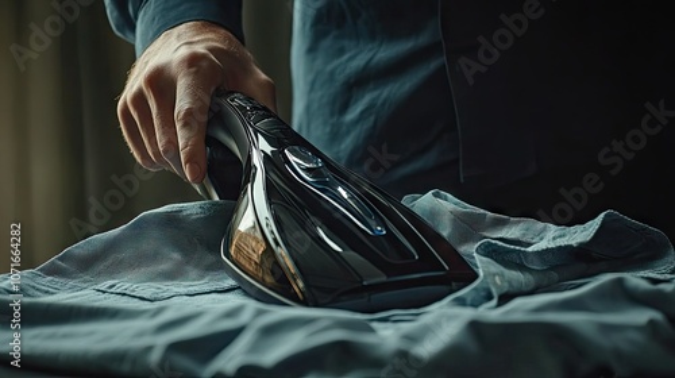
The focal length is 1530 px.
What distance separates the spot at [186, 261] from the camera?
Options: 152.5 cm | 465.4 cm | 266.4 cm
152.5 cm
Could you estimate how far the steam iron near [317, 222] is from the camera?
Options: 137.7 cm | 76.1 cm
137.7 cm
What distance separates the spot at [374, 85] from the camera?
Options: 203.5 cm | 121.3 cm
203.5 cm
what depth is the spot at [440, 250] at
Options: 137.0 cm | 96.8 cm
137.0 cm
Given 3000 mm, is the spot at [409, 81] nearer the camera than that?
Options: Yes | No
Yes
